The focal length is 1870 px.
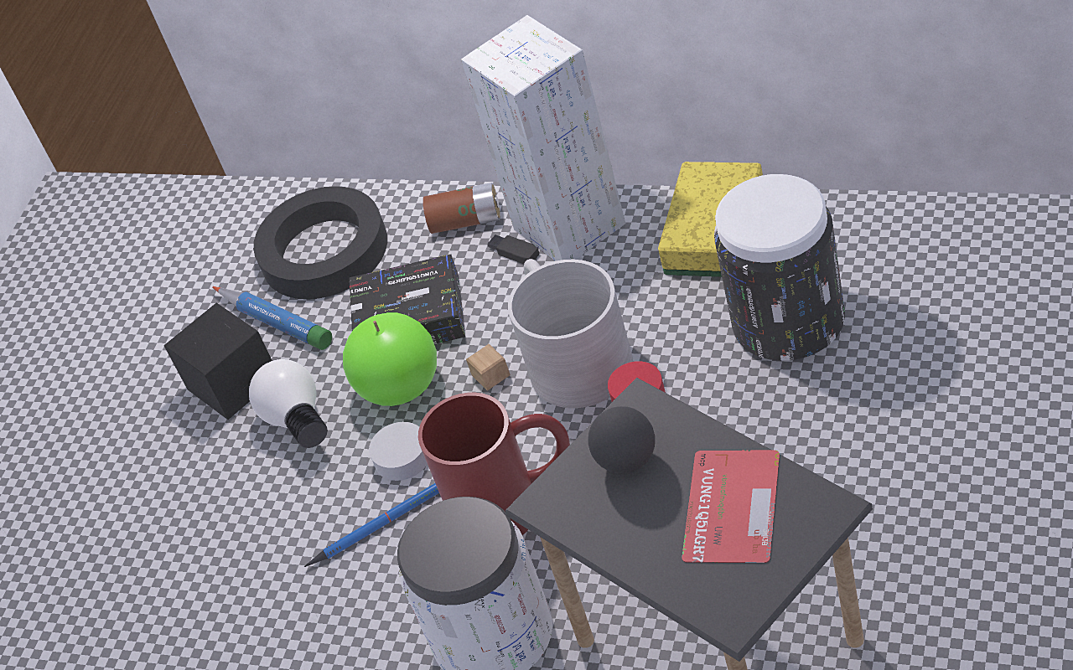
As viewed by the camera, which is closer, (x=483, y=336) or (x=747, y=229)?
(x=747, y=229)

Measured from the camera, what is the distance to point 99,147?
2826 millimetres

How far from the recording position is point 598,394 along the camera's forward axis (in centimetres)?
144.1

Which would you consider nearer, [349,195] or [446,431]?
[446,431]

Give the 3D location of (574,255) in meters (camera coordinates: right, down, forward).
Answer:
(0.032, -0.067, 1.553)

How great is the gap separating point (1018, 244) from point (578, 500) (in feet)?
1.573

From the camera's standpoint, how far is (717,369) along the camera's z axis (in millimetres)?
1444

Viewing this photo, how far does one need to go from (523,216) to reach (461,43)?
0.419 meters

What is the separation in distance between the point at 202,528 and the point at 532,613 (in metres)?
0.316

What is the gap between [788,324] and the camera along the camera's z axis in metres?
1.398

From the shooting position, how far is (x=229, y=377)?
1499mm

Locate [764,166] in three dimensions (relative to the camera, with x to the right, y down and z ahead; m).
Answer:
(0.237, -0.176, 1.945)

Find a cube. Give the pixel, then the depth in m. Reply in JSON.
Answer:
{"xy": [488, 367], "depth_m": 1.466}

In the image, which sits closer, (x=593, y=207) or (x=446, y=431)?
(x=446, y=431)

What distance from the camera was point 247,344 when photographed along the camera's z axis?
4.915 ft

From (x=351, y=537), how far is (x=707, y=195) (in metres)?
0.407

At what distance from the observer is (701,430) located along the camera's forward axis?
120.7cm

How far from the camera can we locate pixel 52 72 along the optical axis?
298.5 centimetres
